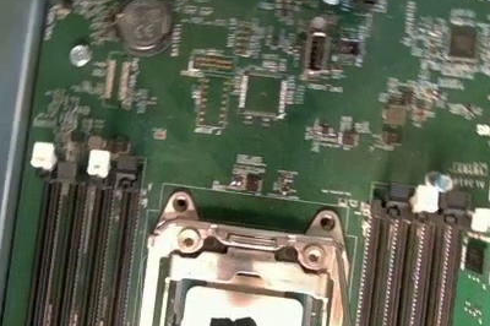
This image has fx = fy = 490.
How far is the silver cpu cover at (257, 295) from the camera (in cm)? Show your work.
True size ≈ 7.5 cm
Edges: (144, 283), (342, 305)
Size in the image = sqrt((342 - 144)^2 + (305 - 283)^2) = 199 px
Distance = focal length * true size / size in the image = 490 * 7.5 / 199 = 18.5 cm
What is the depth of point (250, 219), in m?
0.185
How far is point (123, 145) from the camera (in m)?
0.186
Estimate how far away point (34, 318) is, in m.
0.181
